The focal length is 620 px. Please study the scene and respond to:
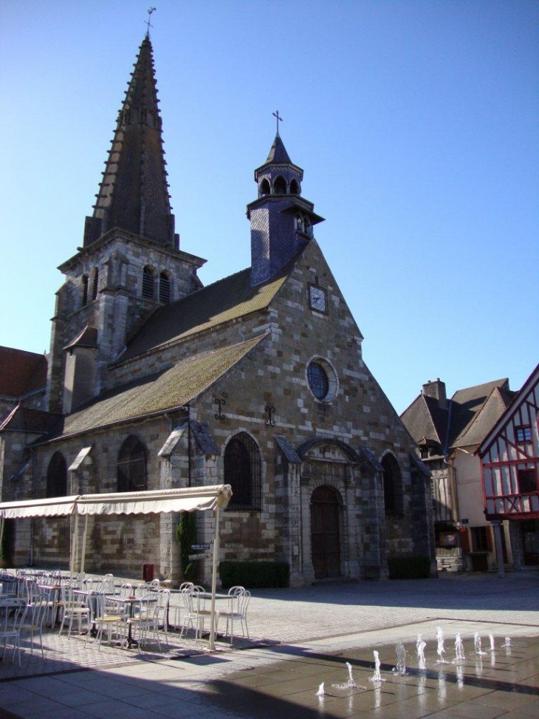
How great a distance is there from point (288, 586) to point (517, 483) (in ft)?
40.2

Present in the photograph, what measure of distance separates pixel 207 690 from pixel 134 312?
24.4m

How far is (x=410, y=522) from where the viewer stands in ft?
75.2

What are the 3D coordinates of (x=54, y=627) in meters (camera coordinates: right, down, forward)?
(-3.66, 4.55, 10.55)

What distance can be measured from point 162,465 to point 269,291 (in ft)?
25.6

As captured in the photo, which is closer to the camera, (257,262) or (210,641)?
(210,641)

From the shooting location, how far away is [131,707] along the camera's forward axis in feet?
18.4

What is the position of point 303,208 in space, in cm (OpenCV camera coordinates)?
(134, -593, 2434)

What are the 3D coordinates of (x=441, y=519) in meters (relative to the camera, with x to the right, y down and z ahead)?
(8.31, 7.72, 29.94)

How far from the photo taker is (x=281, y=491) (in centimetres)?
1812

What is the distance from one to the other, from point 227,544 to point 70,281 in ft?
67.8

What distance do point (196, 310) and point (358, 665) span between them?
64.7 ft

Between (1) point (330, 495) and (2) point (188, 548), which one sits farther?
(1) point (330, 495)

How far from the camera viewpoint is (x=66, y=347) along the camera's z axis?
93.1ft

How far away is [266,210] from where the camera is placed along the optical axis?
79.8 feet

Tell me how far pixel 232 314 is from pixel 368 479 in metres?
7.39

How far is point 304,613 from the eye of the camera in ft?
39.3

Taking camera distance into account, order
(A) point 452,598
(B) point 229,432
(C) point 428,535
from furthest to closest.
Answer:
(C) point 428,535 > (B) point 229,432 > (A) point 452,598

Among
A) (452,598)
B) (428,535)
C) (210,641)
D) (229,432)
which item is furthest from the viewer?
(428,535)

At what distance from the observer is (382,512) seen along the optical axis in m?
20.8

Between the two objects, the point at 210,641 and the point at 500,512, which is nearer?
the point at 210,641

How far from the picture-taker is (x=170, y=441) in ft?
53.9

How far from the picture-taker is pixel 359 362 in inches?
910
